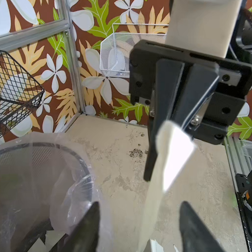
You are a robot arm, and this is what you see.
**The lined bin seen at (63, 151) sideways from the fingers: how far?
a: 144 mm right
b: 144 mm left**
b

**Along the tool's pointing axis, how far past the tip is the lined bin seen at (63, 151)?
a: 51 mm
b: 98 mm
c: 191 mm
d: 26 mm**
c

